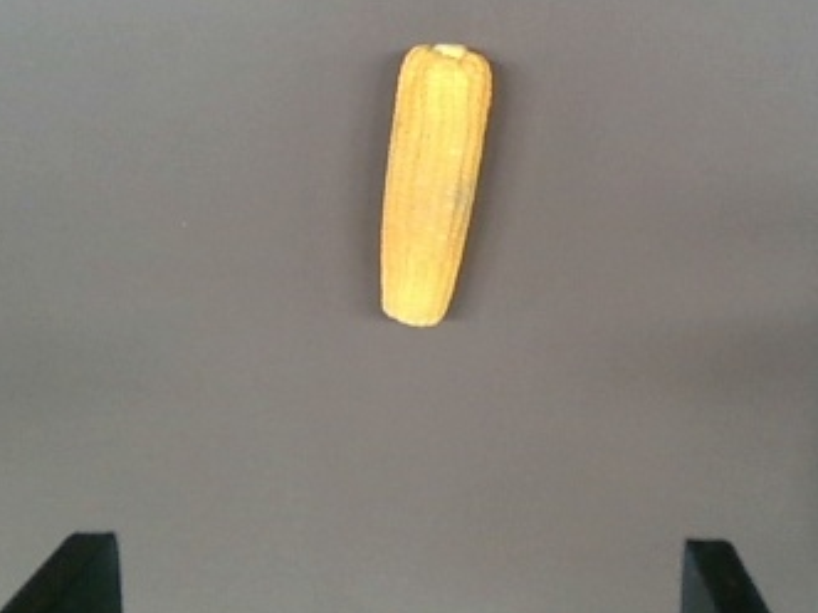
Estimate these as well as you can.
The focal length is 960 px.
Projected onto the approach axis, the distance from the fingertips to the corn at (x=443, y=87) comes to 13.5in.
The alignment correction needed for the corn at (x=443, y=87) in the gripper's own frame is 0.1in to the left and 3.4in up.
